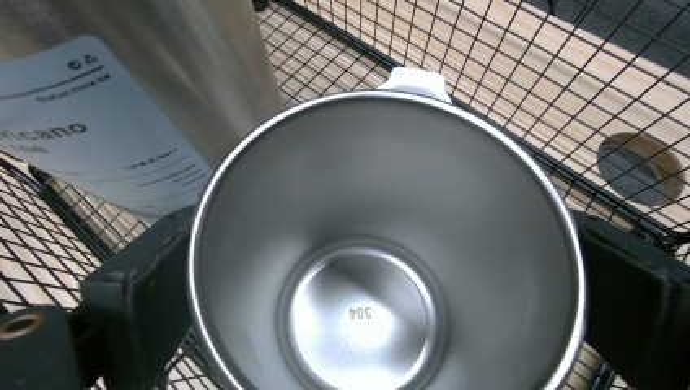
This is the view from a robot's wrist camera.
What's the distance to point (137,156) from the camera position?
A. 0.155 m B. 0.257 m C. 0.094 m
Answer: C
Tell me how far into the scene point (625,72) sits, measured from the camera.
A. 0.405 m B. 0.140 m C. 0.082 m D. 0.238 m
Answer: D
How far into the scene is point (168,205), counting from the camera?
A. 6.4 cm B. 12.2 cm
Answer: B
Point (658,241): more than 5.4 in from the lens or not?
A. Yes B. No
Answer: A
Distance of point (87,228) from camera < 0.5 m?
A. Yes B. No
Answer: A
